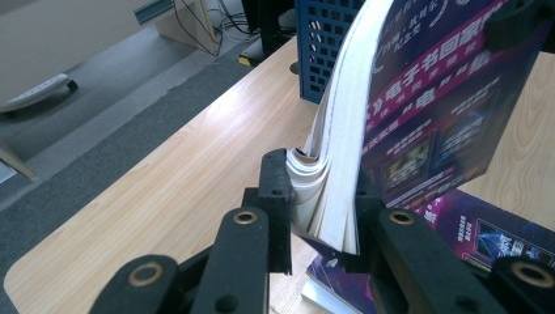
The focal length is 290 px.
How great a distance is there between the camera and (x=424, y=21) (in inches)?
3.83

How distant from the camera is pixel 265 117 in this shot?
0.484 meters

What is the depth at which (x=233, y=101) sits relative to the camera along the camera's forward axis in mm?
519

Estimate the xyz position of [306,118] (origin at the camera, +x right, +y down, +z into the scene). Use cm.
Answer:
(4.7, -6.4, 47.1)

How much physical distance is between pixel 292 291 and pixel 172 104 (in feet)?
4.528

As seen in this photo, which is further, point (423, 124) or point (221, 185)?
point (221, 185)

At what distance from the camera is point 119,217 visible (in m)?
0.383

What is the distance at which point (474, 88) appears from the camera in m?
0.155

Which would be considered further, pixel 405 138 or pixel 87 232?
pixel 87 232

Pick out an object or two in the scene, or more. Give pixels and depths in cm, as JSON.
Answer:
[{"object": "fanned white pages", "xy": [327, 202], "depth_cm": 7.6}]

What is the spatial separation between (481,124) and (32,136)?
1867mm

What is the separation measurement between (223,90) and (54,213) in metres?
0.922

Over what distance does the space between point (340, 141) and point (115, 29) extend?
155.1 centimetres

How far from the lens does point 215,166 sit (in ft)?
1.392

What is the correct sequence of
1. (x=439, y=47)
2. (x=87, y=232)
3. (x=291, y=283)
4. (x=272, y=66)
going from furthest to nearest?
(x=272, y=66) → (x=87, y=232) → (x=291, y=283) → (x=439, y=47)

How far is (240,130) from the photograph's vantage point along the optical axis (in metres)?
0.470

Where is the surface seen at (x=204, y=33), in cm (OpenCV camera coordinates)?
(-43.8, -73.9, 168.8)

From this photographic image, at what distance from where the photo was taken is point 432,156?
0.593ft
